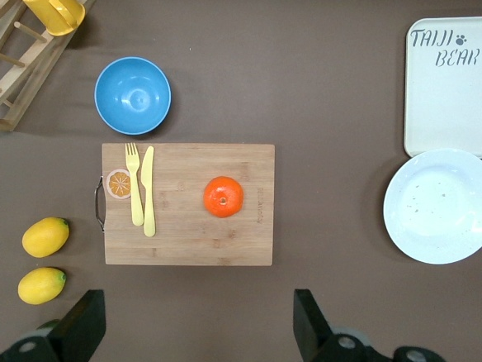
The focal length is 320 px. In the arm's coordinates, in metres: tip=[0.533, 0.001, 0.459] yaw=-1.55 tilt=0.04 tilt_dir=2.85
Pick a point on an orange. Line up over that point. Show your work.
Orange: pixel (224, 192)
Going straight down, the gripper lands at: (217, 183)
Gap right in the image: about 0.011 m
Gap up in the image: about -0.015 m
Image right, in the arm's axes = (cos(yaw), sin(yaw)) = (cos(-1.55), sin(-1.55)) = (0.021, -1.000)
Image up, in the arm's axes = (-sin(yaw), cos(yaw)) = (1.000, 0.021)
Move = gap right * image right + gap up * image up = 0.011 * (0.021, -1.000) + (-0.015) * (1.000, 0.021) = (-0.015, -0.011) m
Goal = tip + move = (0.533, 0.001) + (-0.015, -0.011) = (0.518, -0.010) m
Distance to move = sqrt((-0.015)^2 + (-0.011)^2) = 0.019 m
Lined up to begin with (within 0.02 m)? 0.019 < 0.02, so yes
